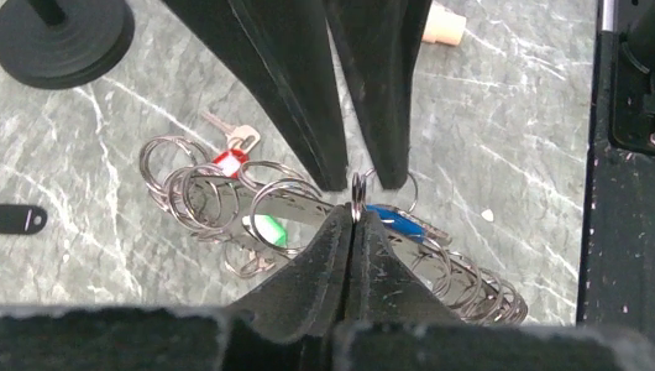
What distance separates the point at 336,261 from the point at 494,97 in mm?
370

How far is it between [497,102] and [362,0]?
1.223 ft

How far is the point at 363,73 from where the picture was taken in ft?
0.333

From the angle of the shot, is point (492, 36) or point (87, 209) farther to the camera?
point (492, 36)

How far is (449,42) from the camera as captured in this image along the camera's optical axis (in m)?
0.444

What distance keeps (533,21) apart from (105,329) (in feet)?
1.633

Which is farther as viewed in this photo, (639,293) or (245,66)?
(639,293)

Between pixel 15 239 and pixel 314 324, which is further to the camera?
pixel 15 239

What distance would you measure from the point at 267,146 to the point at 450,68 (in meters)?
0.168

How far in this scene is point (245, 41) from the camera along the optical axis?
0.322 feet

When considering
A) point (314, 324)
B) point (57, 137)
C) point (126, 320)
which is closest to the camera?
point (126, 320)

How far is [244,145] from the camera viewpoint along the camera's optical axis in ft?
1.388

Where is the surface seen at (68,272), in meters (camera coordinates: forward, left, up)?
(0.394, 0.179, -0.060)

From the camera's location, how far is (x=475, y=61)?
44.8 cm

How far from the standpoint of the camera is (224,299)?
38.2cm

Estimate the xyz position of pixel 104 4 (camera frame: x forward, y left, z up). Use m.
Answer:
(0.462, 0.187, 0.154)

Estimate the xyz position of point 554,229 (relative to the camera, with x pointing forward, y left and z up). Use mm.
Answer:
(391, -172, -33)

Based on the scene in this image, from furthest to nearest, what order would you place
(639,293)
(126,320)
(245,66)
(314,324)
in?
(639,293)
(245,66)
(314,324)
(126,320)

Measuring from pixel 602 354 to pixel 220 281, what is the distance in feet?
1.217

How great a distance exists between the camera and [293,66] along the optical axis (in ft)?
0.351

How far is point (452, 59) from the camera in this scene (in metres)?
0.449

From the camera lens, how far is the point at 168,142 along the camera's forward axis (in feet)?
1.403

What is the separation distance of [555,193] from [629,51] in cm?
14.6
